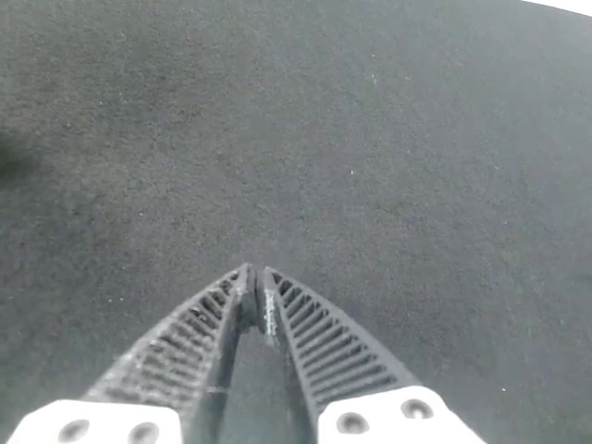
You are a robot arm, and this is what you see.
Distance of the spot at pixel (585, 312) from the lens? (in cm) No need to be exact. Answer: 22 cm
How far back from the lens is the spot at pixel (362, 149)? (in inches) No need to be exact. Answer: 9 in
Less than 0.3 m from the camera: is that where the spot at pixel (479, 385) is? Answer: yes
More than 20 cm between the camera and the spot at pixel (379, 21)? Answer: yes
